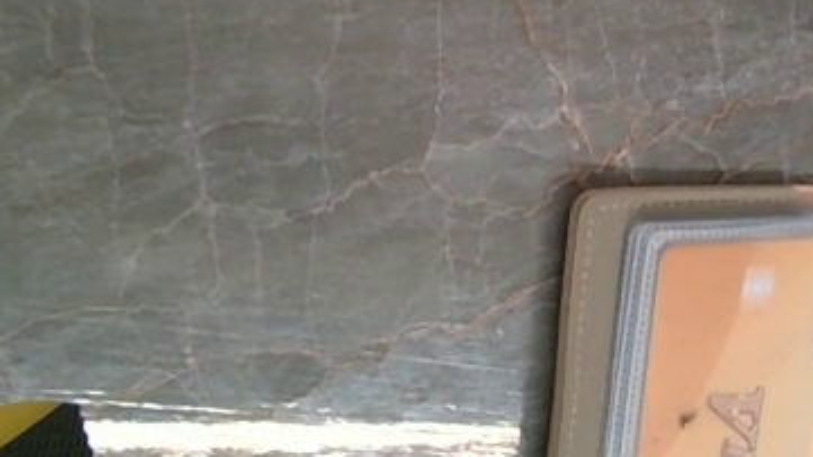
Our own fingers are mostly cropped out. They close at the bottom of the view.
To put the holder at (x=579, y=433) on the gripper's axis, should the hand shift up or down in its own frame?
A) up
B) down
B) down
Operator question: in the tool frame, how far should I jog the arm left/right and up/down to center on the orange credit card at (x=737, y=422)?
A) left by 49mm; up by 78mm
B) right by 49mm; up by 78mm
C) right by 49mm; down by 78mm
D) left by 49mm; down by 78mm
C) right by 49mm; down by 78mm
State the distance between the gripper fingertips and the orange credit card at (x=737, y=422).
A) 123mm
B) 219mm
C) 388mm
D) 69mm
A) 123mm
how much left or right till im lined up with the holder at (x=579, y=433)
Right by 12mm
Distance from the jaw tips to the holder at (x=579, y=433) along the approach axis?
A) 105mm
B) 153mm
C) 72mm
C) 72mm
